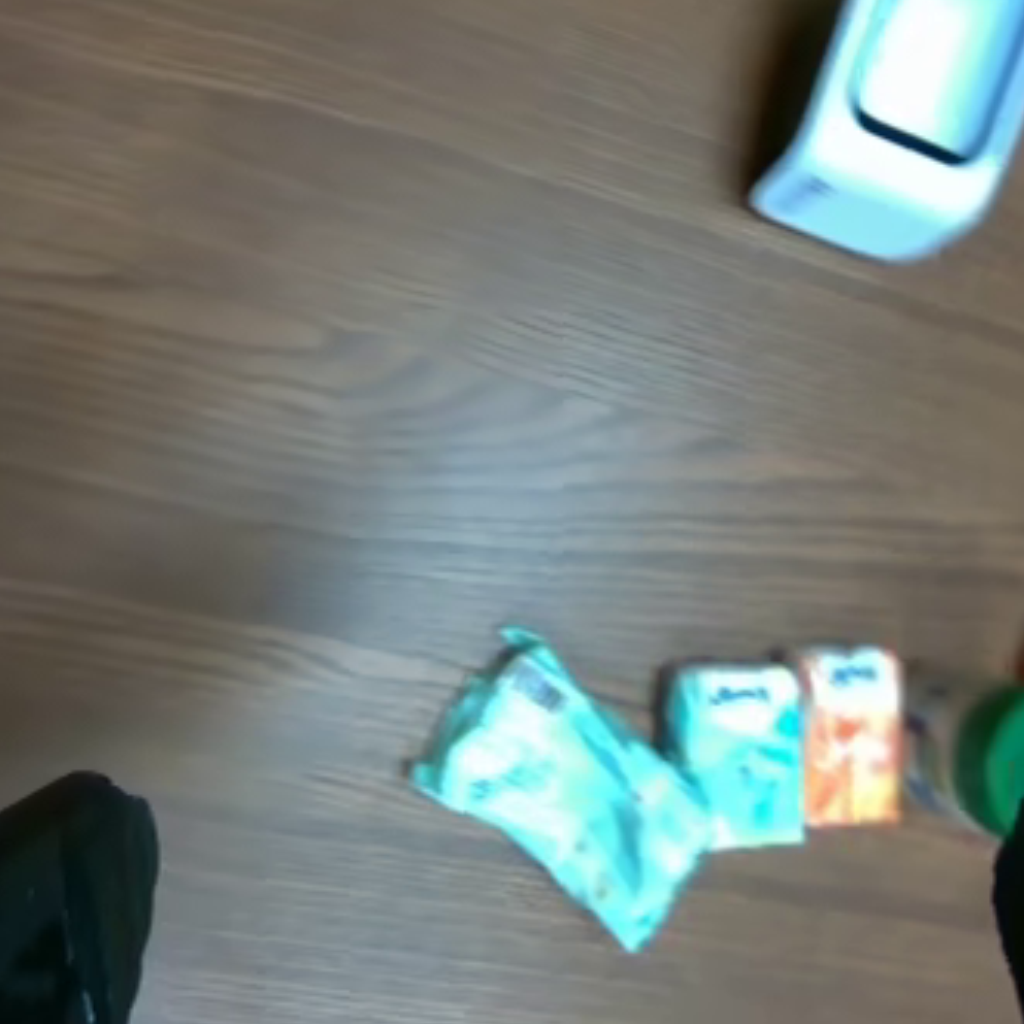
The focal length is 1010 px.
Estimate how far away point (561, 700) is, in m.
0.41
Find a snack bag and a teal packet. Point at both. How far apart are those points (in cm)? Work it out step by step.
Snack bag: at (849, 672), depth ≈ 44.4 cm
Teal packet: at (533, 765), depth ≈ 40.6 cm
Offset in the image plane ≈ 14.1 cm
Depth offset = 44.4 - 40.6 = 3.8 cm
Straight-line distance = √(offset in the image plane² + depth offset²) = √(14.1² + 3.8²) = 14.6 cm
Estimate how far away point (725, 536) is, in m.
0.46
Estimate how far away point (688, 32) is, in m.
0.47
